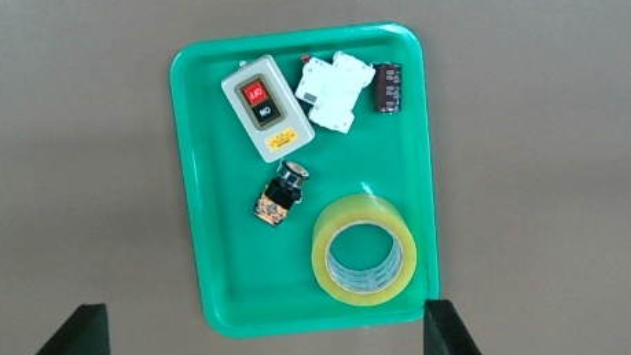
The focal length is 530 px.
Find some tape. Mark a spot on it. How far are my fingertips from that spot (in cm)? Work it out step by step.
Where the fingertips would meet: at (269, 312), depth ≈ 16.4 cm
Tape: at (367, 286), depth ≈ 57.8 cm
Ahead = object depth − fingertip depth = 57.8 − 16.4 = 41.4 cm
Right of the fingertips ≈ 8.1 cm
Down from the fingertips ≈ 12.9 cm
Straight-line distance = √(ahead² + right² + down²) = √(41.4² + 8.1² + 12.9²) = 44.1 cm
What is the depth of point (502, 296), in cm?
62.3
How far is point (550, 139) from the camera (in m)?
0.593
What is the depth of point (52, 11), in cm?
56.8
